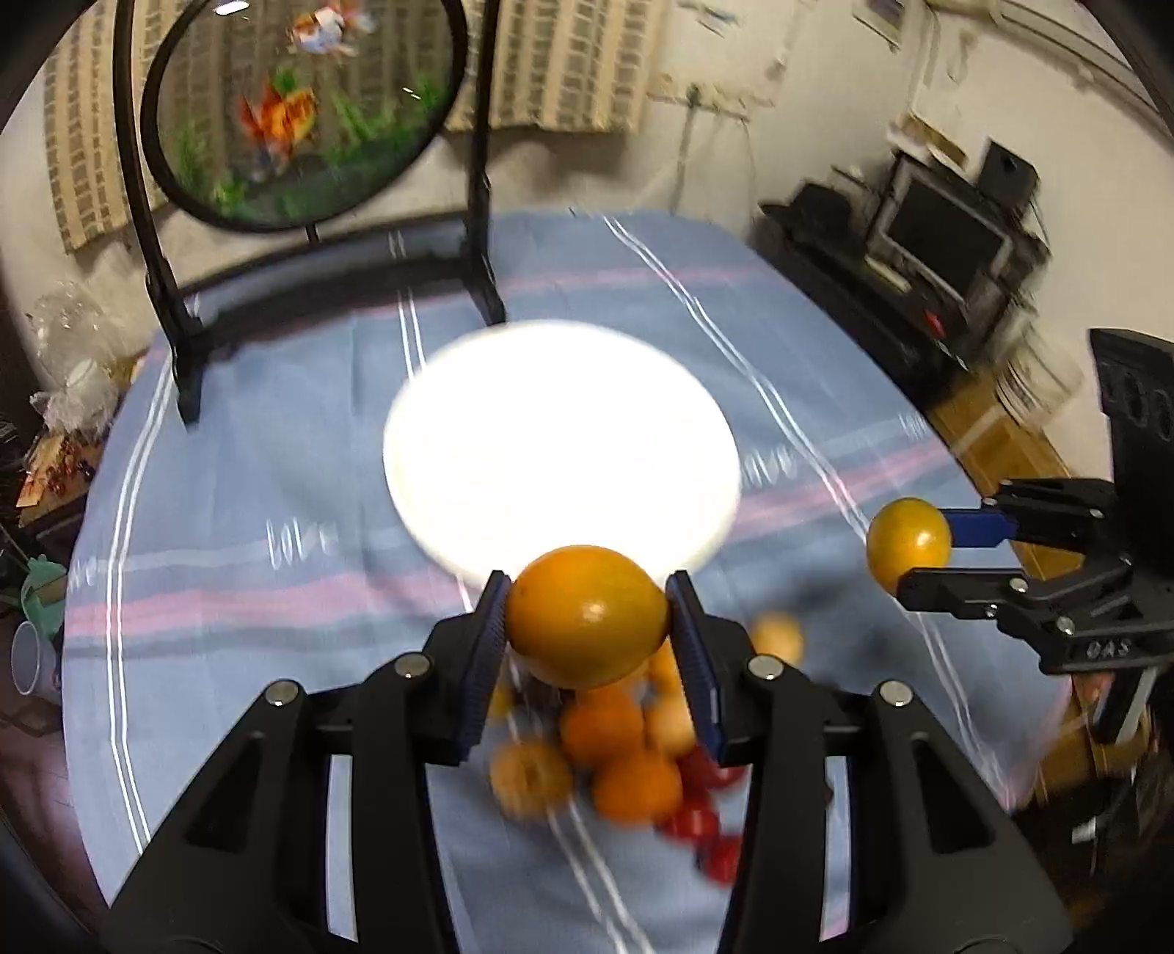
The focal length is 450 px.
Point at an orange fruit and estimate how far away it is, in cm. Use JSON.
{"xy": [585, 614], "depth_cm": 9.8}
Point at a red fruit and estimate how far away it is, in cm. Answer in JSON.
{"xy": [695, 823], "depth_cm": 17.5}
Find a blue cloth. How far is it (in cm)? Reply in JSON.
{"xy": [246, 551], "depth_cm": 25.1}
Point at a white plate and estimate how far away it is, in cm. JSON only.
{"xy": [532, 439], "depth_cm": 34.6}
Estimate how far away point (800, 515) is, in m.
0.338
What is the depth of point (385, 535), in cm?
28.3
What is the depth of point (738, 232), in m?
1.278
